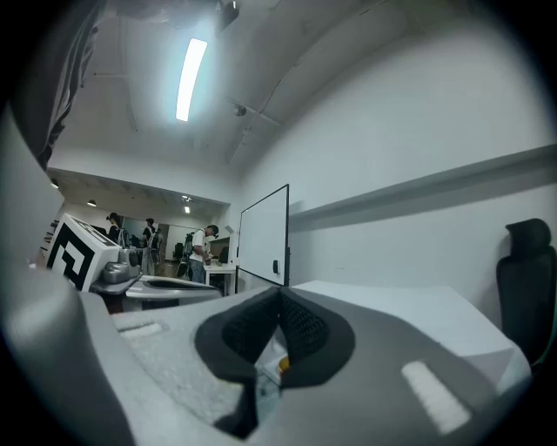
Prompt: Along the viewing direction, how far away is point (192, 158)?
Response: 96.6in

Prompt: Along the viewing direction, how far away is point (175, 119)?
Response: 65.8in

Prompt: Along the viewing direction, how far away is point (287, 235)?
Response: 43.4in

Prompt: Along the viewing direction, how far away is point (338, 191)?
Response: 37.0in

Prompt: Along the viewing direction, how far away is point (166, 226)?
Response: 169.2in

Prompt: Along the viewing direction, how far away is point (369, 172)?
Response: 29.7in

